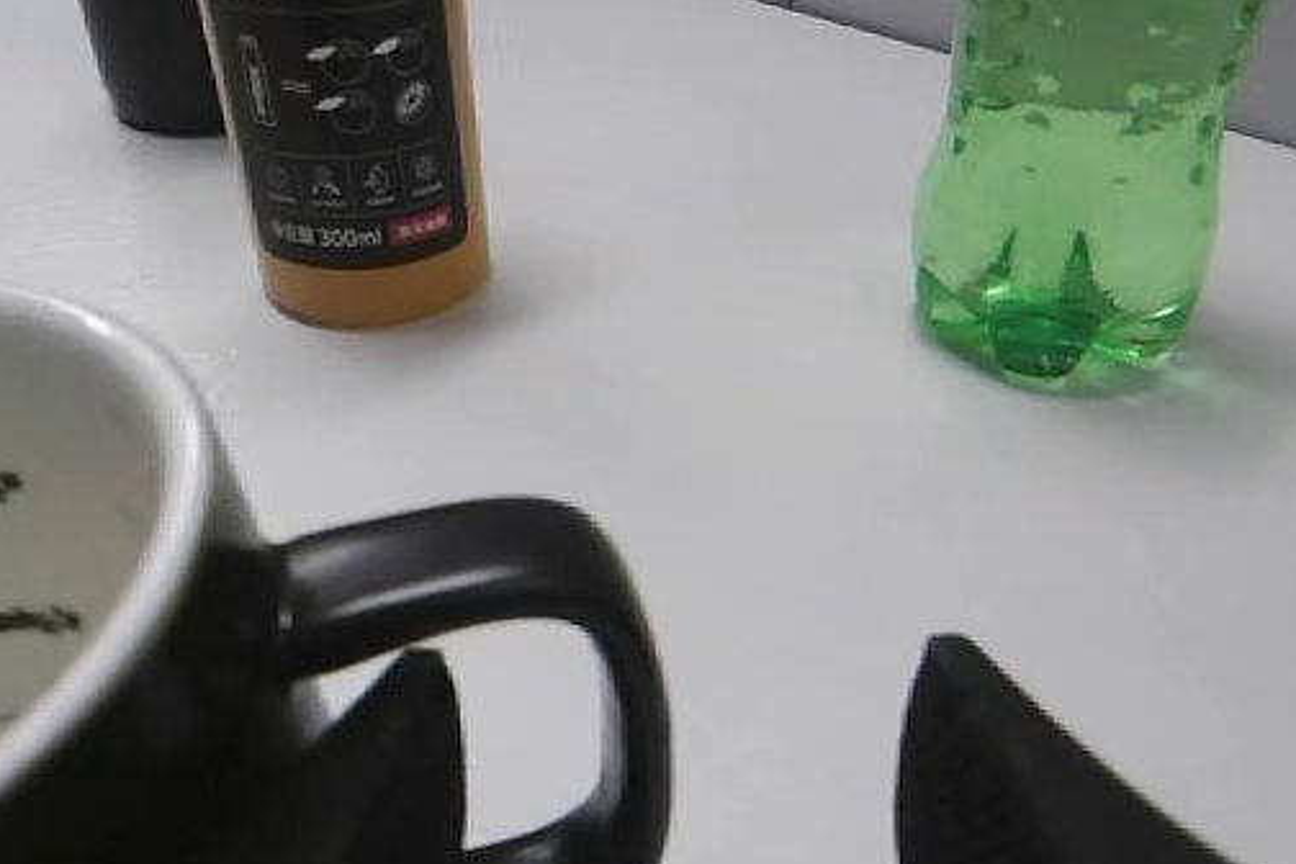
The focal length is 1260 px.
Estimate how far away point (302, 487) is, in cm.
23.9
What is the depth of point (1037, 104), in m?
0.234
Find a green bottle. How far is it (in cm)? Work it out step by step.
Pixel: (1065, 230)
Edges: (949, 114), (1218, 159)
Span in the image = √((1218 - 949)² + (159 - 114)²) = 273 px
Real span ≈ 5.1 cm
Depth = focal length × real span / span in the image = 1260 × 5.1 / 273 = 23.5 cm
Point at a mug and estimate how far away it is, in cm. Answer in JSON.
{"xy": [32, 739], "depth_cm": 7.8}
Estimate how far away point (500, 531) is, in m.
0.109
